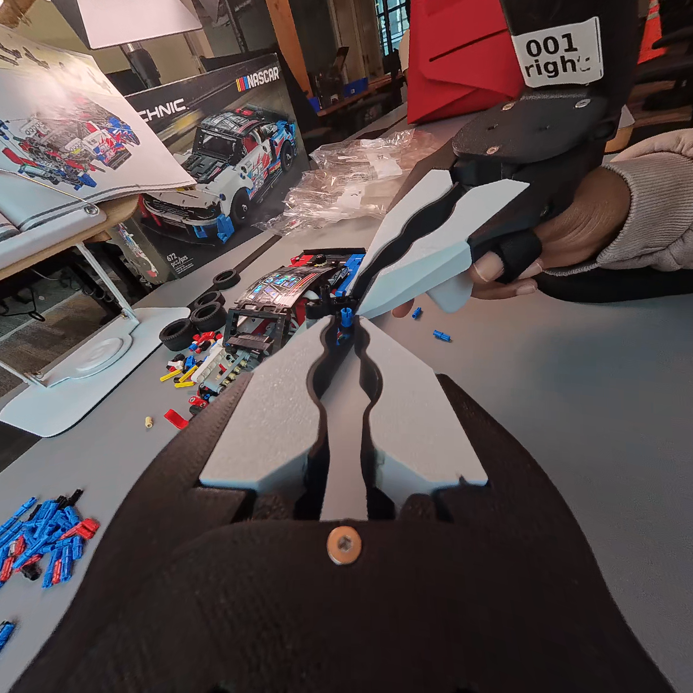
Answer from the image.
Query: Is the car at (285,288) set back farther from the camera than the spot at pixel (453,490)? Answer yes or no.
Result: yes
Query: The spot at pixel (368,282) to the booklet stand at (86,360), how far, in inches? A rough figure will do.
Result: 17 inches
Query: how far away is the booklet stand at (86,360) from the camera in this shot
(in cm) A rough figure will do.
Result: 40 centimetres
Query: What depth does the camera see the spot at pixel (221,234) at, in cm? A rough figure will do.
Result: 59 centimetres
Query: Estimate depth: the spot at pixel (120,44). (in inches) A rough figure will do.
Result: 17 inches
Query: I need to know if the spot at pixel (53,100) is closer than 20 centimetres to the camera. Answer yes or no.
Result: no
